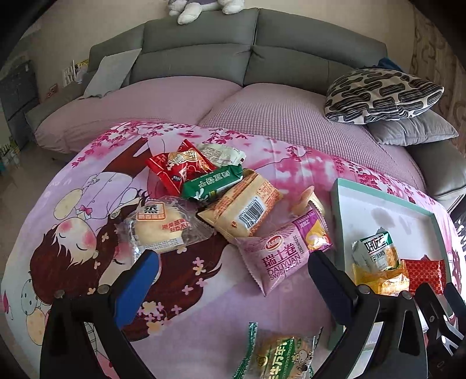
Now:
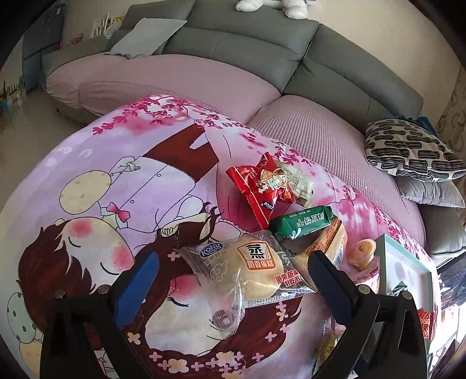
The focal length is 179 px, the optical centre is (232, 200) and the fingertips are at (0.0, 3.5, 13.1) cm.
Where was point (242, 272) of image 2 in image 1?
[136, 224]
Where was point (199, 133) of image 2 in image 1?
[142, 144]
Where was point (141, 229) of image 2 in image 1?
[99, 217]
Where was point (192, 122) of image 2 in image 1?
[139, 137]
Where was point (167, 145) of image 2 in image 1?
[117, 159]
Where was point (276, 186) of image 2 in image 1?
[180, 161]
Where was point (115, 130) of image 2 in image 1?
[86, 160]
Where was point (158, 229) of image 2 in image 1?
[108, 215]
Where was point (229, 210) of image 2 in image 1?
[156, 191]
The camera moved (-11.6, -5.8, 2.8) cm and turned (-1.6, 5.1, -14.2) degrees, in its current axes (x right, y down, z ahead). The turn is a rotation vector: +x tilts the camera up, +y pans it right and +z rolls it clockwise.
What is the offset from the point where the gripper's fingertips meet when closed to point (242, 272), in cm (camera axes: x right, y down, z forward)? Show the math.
In image 1: (136, 224)
Lens distortion: too large to triangulate
Depth ≈ 12.0 cm
Right of the camera ≈ 0.7 cm
Down from the camera ≈ 5.0 cm
From the fingertips = (right, down, depth) - fingertips = (0.7, 5.0, 12.0) - (0.0, 3.5, 13.1) = (0.7, 1.5, -1.1) cm
Between the fingers? maybe
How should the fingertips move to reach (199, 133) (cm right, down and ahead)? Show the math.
In image 1: (142, 144)
Lens distortion: too large to triangulate
Depth ≈ 26.0 cm
Right of the camera ≈ -5.0 cm
Down from the camera ≈ -10.3 cm
From the fingertips = (right, down, depth) - fingertips = (-5.0, -10.3, 26.0) - (0.0, 3.5, 13.1) = (-5.0, -13.8, 12.9) cm
Between the fingers? no
